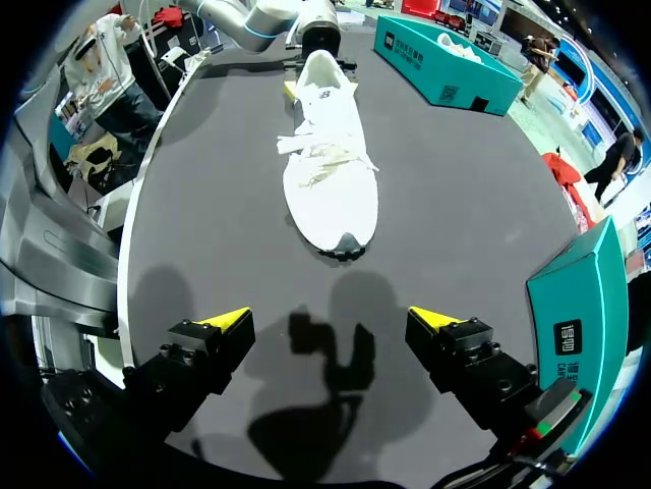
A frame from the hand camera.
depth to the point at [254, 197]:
27.5 centimeters.
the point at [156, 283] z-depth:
22.6 centimeters.
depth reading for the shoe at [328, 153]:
20.3 centimeters.
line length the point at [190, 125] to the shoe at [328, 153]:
36.7 centimeters.
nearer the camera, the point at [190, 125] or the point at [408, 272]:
The point at [408, 272].
